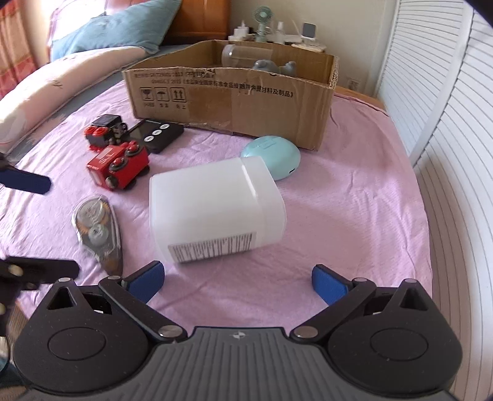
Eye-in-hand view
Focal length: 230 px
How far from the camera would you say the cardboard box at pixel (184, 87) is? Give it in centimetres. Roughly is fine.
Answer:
22 cm, roughly.
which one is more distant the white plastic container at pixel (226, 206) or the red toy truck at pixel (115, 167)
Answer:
That's the red toy truck.
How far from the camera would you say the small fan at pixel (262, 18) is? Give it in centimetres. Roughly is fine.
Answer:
Maybe 81 cm.
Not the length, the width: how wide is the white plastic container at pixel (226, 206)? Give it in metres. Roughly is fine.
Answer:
My estimate is 0.08 m.
